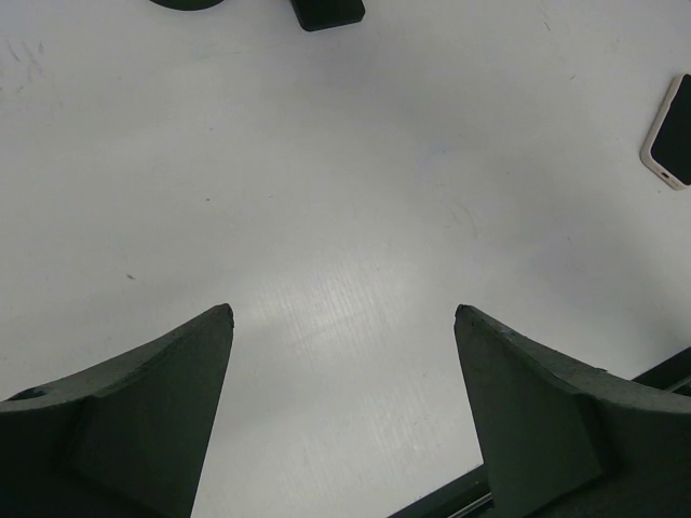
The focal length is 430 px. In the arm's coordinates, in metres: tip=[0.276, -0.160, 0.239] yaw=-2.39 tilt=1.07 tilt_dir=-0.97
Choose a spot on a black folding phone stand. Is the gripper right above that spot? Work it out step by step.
Black folding phone stand: at (317, 15)
Spot straight below the gripper: (275, 326)
Offset right in the image ≈ 0.029 m
Offset up in the image ≈ 0.297 m
Image right, in the arm's axes = (cos(yaw), sin(yaw)) = (cos(-2.39), sin(-2.39)) = (-0.731, -0.683)
Image up, in the arm's axes = (-sin(yaw), cos(yaw)) = (0.683, -0.731)
Move = offset right · image right + offset up · image up = 0.029 · (-0.731, -0.683) + 0.297 · (0.683, -0.731) = (0.182, -0.237) m
Target = tip + move = (0.276, -0.160) + (0.182, -0.237) = (0.458, -0.397) m
Length of the move = √(0.182² + (-0.237)²) = 0.299 m
Lined up (within 0.02 m)? 0.299 ≥ 0.02, so no
